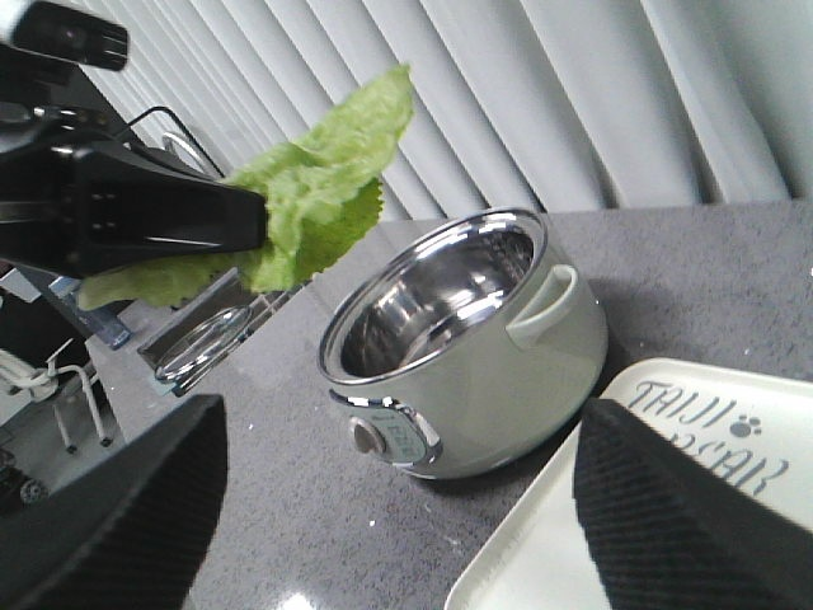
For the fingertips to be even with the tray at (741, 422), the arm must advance 10.3 in.
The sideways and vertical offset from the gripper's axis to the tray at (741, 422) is 9.0 in to the right and 6.6 in down.
